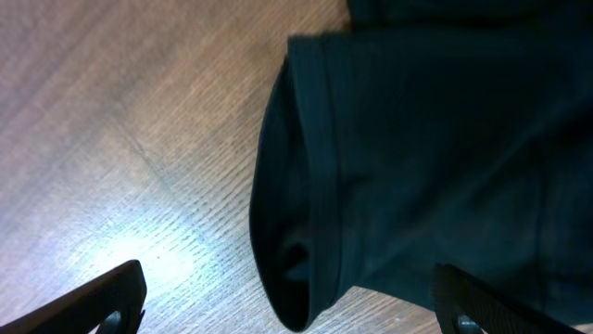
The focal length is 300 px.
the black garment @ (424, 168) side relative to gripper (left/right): Right.
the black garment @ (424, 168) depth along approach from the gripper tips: 0.070 m.
